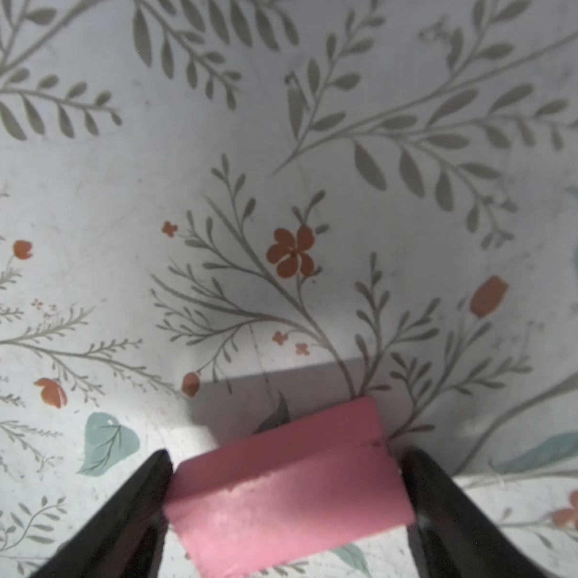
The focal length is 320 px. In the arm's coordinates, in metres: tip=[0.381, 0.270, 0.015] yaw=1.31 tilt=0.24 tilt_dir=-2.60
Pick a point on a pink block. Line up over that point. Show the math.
Pink block: at (289, 495)
Where the gripper would land: (295, 468)
Error right in the picture ~ 0.000 m
Error up in the picture ~ 0.004 m
Picture right, in the arm's axes = (cos(yaw), sin(yaw)) = (cos(1.31), sin(1.31)) = (0.258, 0.966)
Picture up, in the arm's axes = (-sin(yaw), cos(yaw)) = (-0.966, 0.258)
Move = error right * picture right + error up * picture up = 0.000 * (0.258, 0.966) + 0.004 * (-0.966, 0.258) = (-0.004, 0.001) m
New position = tip + move = (0.381, 0.270) + (-0.004, 0.001) = (0.377, 0.271) m
Distance to move = sqrt((-0.004)**2 + 0.001**2) = 0.004 m
Lined up already (within 0.02 m)? 0.004 < 0.02, so yes
